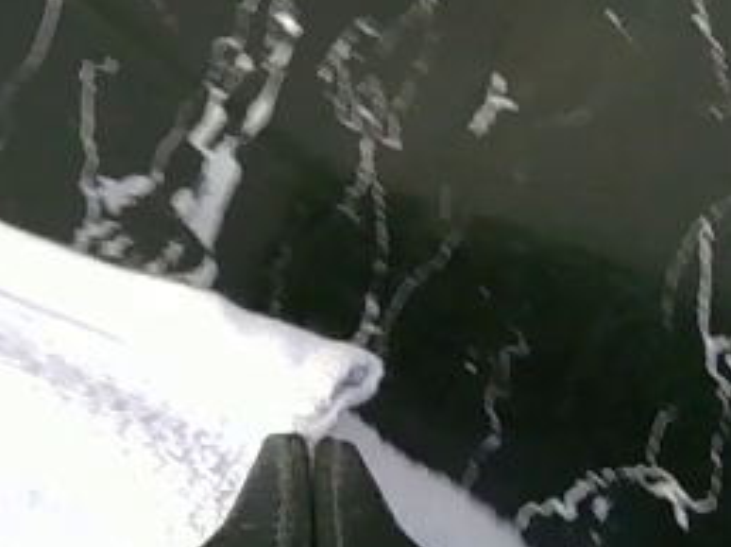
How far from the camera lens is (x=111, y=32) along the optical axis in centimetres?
34.7

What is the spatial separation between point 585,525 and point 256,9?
0.570 ft

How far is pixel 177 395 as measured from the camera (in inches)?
6.78

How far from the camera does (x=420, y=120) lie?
0.970ft

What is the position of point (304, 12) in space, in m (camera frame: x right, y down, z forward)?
(-0.018, -0.074, 0.319)

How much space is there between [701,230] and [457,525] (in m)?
0.089

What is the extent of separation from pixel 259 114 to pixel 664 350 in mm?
132

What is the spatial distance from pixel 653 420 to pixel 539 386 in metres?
0.027

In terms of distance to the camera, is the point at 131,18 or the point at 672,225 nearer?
the point at 672,225

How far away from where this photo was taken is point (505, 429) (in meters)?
0.264

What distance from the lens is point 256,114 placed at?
0.317m

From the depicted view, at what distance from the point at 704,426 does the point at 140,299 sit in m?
0.137

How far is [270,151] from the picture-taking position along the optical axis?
0.312 metres

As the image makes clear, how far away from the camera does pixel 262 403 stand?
0.165m

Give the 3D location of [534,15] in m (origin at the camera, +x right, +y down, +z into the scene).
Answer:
(0.043, -0.066, 0.290)

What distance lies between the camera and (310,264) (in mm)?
297

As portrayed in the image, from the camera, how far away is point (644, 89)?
273 millimetres

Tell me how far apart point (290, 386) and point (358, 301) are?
0.128 metres

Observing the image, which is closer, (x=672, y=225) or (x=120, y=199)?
(x=672, y=225)

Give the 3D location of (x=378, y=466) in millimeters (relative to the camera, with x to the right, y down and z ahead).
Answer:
(3, 48, 274)
